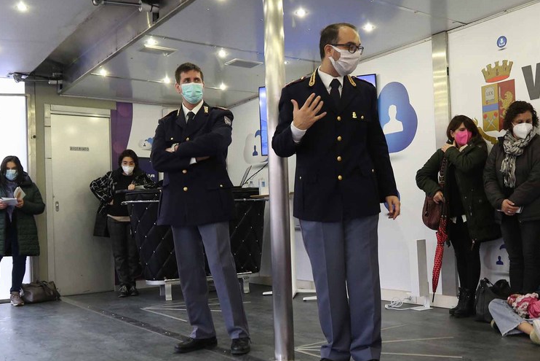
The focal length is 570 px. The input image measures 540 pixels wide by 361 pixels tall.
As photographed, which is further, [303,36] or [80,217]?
[80,217]

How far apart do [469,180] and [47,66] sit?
5.41 metres

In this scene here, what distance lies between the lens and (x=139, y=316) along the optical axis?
17.4ft

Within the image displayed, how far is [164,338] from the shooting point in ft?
13.5

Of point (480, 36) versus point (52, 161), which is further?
point (52, 161)

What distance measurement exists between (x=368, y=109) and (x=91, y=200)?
19.0 ft

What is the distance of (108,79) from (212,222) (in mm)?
4164

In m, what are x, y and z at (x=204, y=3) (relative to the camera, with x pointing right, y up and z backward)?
(-0.52, 1.42, -4.76)

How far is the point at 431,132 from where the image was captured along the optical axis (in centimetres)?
537

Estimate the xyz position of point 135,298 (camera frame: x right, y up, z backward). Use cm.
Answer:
(-156, -138, -679)

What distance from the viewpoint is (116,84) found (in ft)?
24.3

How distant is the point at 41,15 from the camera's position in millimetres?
5446

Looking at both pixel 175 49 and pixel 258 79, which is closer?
pixel 175 49

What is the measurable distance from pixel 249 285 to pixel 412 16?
156 inches

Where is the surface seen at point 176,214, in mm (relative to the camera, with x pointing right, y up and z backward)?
(-565, -212, -3569)

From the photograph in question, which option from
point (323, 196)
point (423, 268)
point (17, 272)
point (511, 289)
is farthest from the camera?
point (17, 272)

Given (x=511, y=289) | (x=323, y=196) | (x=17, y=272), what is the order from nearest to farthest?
(x=323, y=196)
(x=511, y=289)
(x=17, y=272)

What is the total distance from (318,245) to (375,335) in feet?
1.72

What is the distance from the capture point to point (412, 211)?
5566 millimetres

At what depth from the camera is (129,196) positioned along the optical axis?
662 cm

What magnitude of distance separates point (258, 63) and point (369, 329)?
431cm

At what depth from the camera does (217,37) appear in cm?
566

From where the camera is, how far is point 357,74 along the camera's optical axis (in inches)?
249
